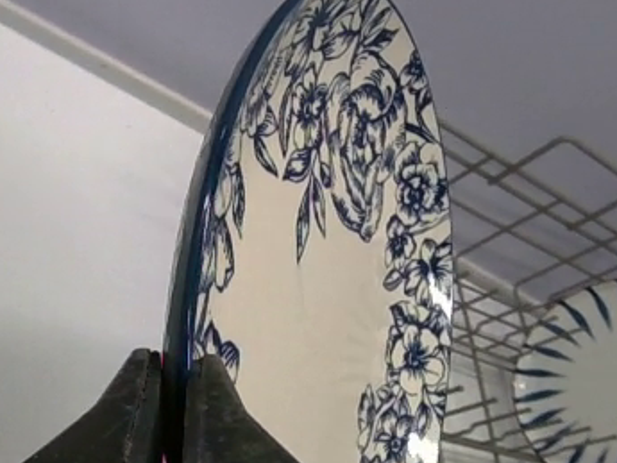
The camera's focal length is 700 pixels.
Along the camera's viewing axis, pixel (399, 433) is 0.260 m out.
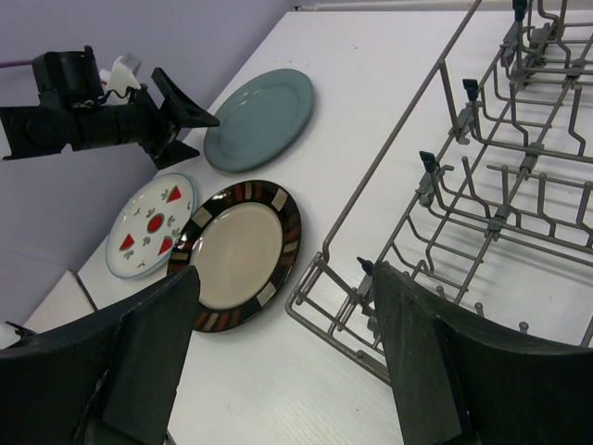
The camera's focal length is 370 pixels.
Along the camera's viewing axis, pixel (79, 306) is 0.640 m out.
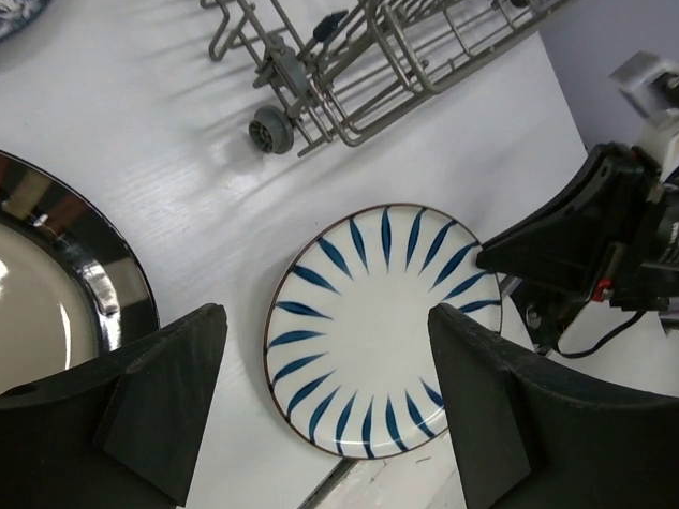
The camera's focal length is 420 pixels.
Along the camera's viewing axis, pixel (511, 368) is 0.083 m out.
